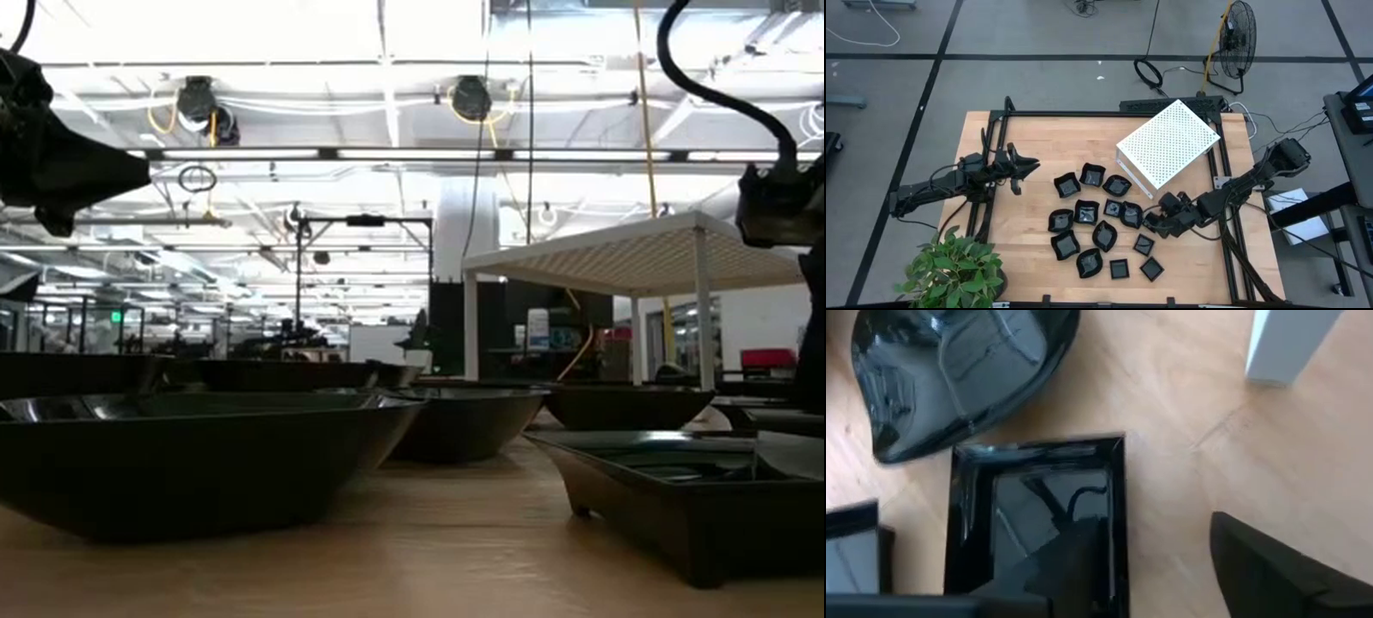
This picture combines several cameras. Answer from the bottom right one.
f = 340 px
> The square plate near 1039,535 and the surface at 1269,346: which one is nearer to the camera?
the surface at 1269,346
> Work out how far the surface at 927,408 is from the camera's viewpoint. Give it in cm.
12 centimetres
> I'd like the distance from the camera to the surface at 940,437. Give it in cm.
12 centimetres
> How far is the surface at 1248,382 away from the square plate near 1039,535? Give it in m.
0.09 metres
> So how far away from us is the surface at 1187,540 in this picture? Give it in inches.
4 inches
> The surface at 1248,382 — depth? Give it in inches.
4 inches
